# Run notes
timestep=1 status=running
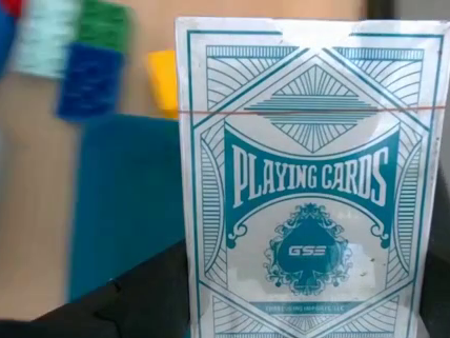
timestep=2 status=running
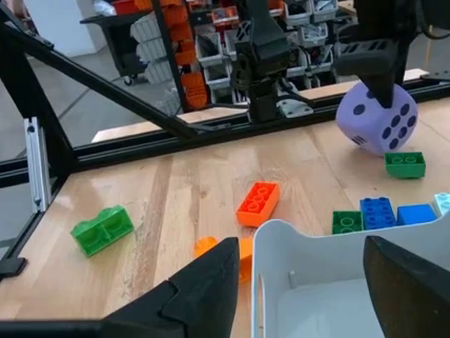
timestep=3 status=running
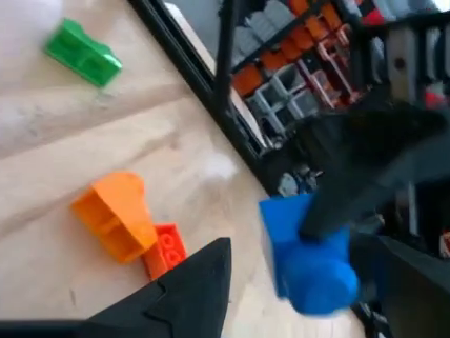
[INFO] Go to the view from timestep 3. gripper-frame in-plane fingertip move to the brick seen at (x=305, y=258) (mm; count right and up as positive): +3, -12
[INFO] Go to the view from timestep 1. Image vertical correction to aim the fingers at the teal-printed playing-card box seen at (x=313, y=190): up
